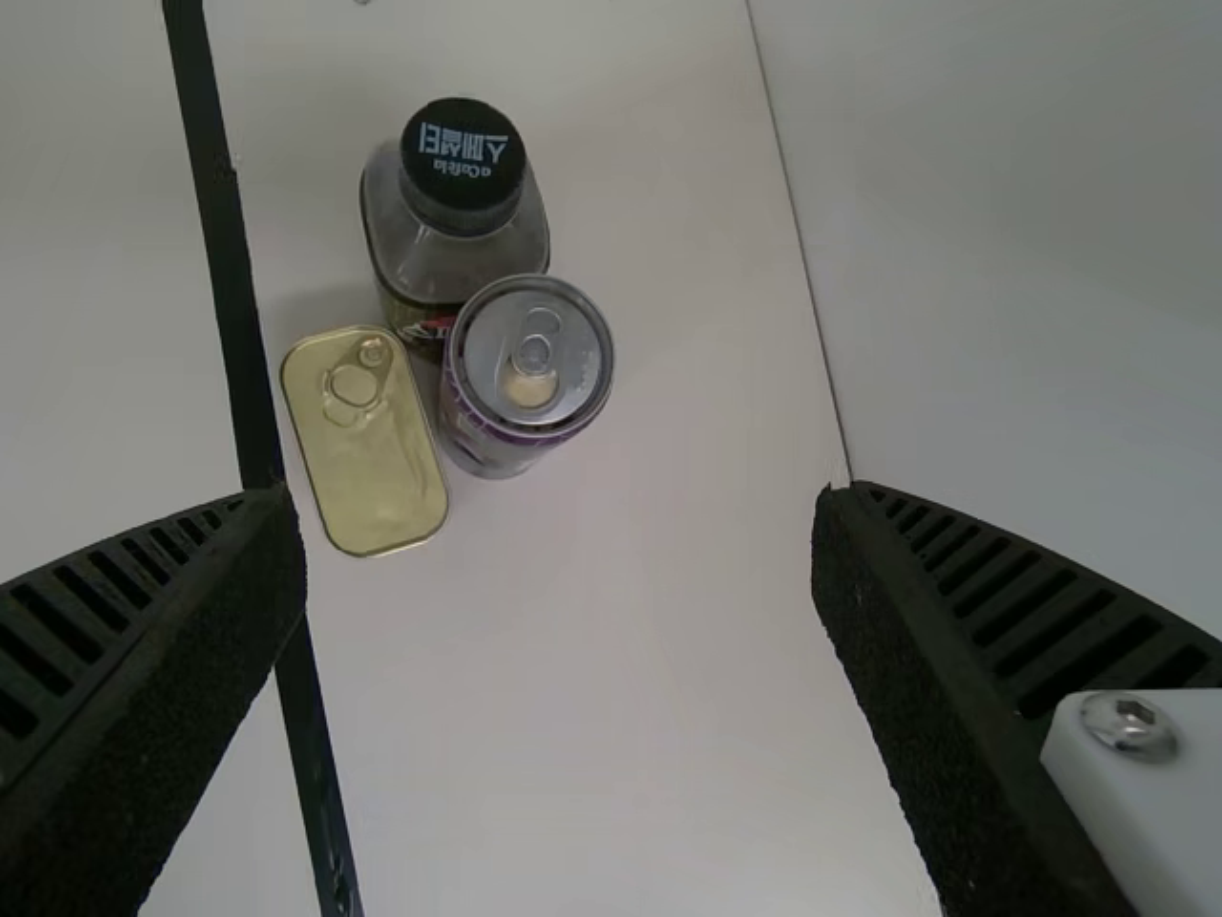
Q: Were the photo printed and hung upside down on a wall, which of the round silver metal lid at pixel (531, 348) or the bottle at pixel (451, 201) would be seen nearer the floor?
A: the bottle
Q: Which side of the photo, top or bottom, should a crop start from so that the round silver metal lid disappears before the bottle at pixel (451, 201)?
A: bottom
